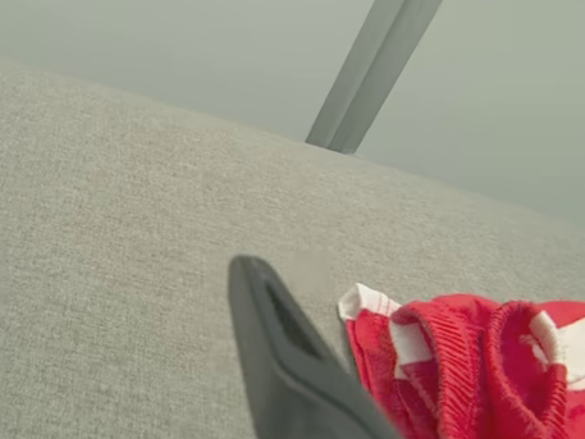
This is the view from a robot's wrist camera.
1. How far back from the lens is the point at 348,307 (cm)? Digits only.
29.5
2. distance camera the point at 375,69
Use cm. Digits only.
77.4
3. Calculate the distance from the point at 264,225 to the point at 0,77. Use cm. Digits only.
18.7
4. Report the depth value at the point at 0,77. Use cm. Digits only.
35.8
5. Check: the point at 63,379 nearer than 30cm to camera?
yes
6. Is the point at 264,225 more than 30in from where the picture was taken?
no
